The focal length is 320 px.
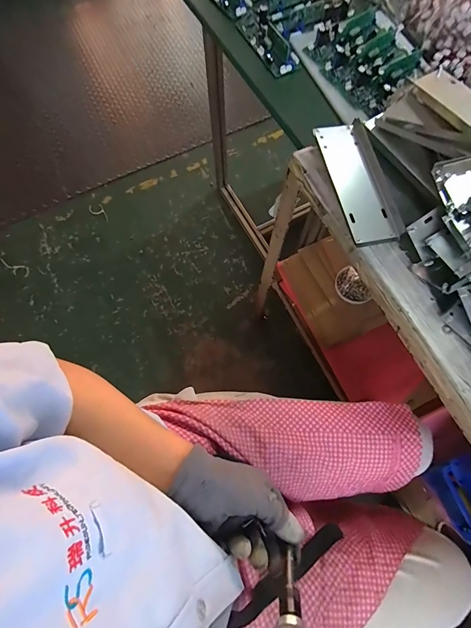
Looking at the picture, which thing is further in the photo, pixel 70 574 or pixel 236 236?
pixel 236 236

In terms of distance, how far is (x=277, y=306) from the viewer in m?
1.178

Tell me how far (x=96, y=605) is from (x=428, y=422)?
0.733 meters

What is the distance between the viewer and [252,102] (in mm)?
1505

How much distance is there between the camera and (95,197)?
140.3 cm

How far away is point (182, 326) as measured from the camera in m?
1.206

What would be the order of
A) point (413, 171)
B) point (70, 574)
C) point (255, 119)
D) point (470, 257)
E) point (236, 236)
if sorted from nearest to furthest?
point (70, 574) → point (470, 257) → point (413, 171) → point (236, 236) → point (255, 119)

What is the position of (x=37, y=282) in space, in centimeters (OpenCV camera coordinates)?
(-79.3, -12.8, 129.0)

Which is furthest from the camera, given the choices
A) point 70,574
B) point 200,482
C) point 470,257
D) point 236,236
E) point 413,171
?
point 236,236

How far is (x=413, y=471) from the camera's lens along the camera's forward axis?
1.547 feet

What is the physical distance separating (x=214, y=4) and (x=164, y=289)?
0.838 metres

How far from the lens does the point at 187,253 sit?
4.295ft

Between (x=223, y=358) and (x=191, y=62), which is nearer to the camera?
(x=223, y=358)

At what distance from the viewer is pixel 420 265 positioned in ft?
1.410

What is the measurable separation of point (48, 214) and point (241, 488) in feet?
4.750

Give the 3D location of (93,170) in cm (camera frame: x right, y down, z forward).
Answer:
(-73.1, -73.9, 165.4)

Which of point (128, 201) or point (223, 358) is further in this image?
point (128, 201)

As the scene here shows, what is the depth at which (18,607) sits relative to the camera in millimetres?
141

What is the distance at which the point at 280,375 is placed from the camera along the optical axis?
3.679 ft

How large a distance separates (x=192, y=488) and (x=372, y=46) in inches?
32.59

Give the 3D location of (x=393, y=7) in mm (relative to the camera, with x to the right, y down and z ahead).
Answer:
(347, -675, 708)

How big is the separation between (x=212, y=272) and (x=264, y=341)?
35.7 cm

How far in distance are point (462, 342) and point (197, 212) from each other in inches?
46.86
